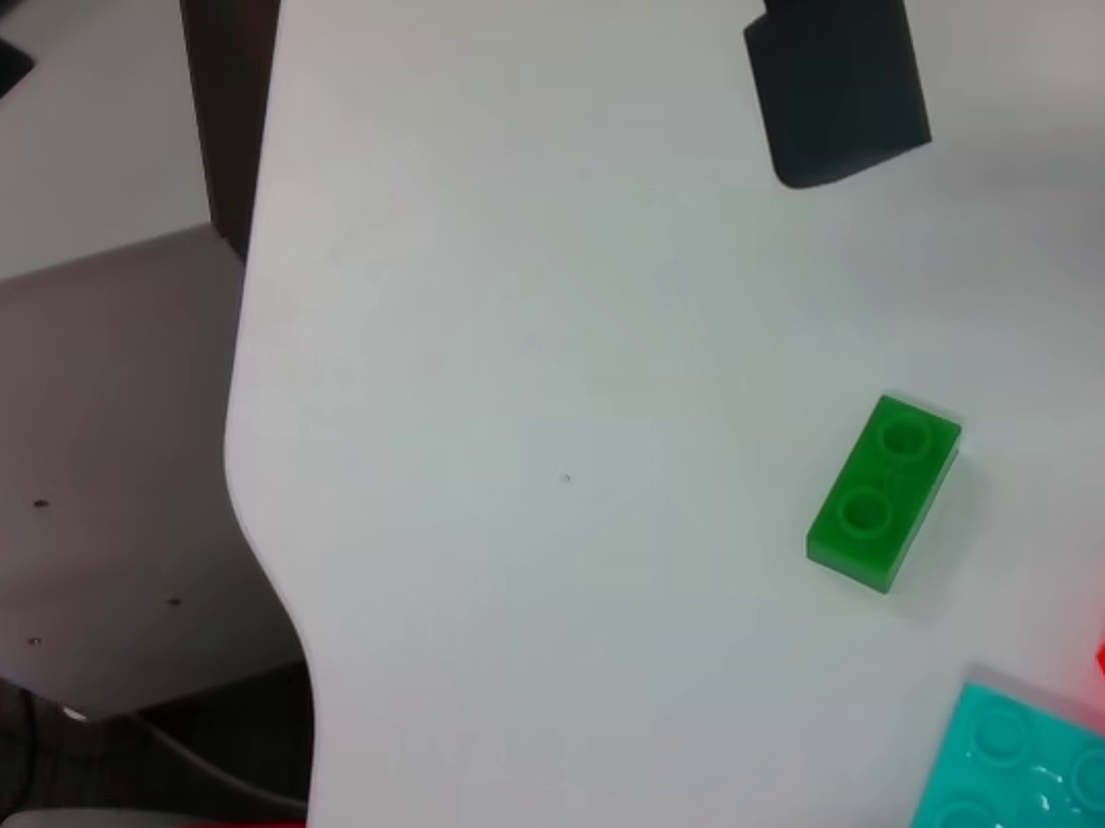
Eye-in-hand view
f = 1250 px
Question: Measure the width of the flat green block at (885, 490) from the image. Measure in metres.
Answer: 0.016 metres

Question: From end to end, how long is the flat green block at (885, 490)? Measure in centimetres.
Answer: 3.3 centimetres

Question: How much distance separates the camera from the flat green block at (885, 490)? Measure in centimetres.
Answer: 21.6 centimetres

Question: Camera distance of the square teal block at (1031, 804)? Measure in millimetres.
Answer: 193 millimetres

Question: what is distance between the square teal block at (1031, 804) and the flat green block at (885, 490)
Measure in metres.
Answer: 0.056 metres

